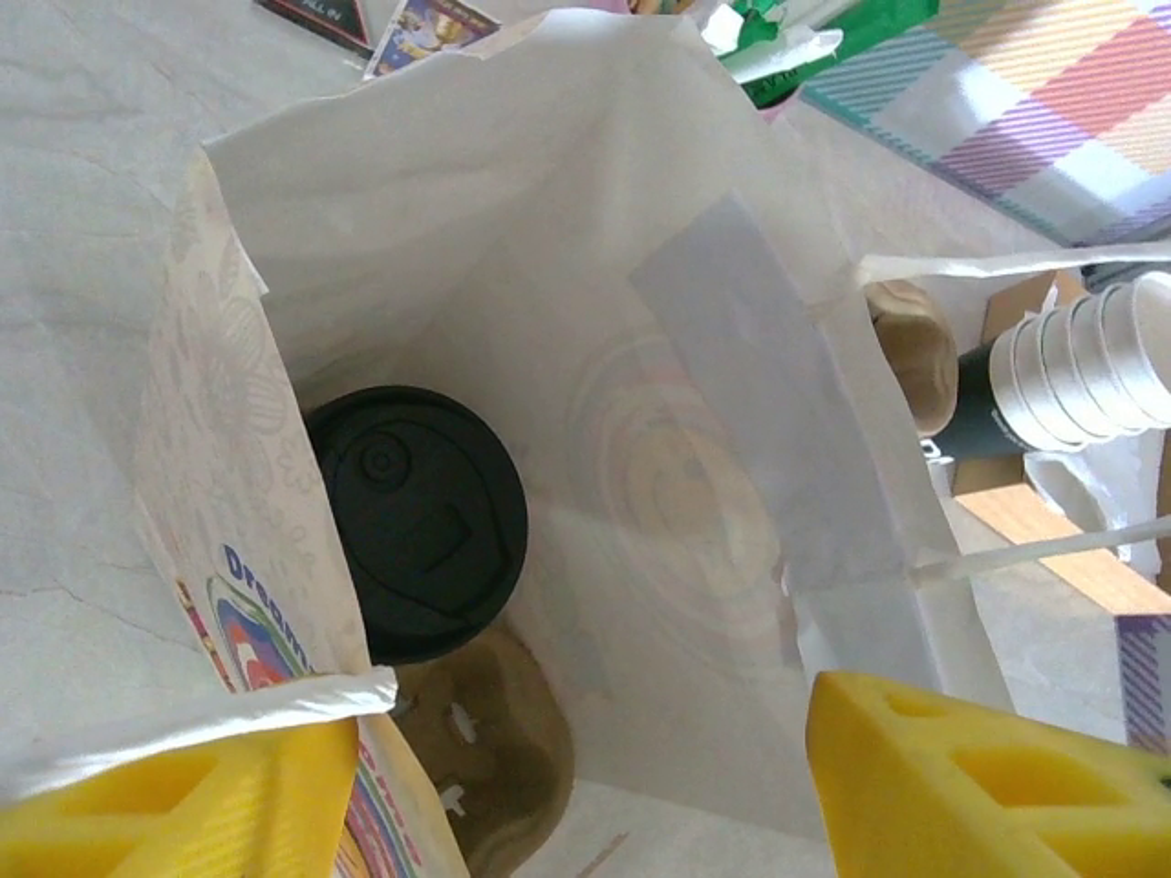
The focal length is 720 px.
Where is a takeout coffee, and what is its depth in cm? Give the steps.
Location: (418, 522)
Edges: (395, 386), (466, 643)
Apparent span = √((466 - 395)² + (643 - 386)²) = 267 px
Actual span ≈ 8.4 cm
Distance = focal length · actual span / apparent span = 720 · 8.4 / 267 = 22.7 cm
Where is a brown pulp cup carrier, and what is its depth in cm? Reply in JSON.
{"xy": [498, 741], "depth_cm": 33.8}
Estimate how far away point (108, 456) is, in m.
0.314
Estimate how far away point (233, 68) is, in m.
0.381
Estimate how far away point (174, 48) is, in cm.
37.0
